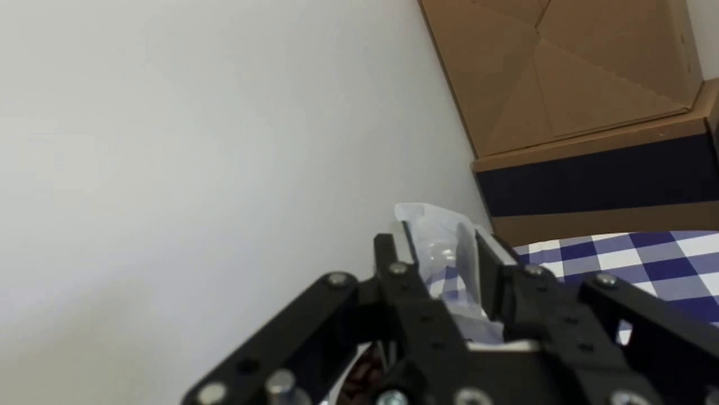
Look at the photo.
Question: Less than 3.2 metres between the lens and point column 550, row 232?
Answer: yes

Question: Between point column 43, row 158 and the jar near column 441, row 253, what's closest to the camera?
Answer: That would be the jar near column 441, row 253.

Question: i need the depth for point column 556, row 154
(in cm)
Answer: Somewhere near 115.2 centimetres.

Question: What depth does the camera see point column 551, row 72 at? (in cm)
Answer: Around 109.1 centimetres.

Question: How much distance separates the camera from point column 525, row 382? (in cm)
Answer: 8.6 centimetres, roughly.

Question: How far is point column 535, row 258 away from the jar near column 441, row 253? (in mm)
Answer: Roughly 503 millimetres.

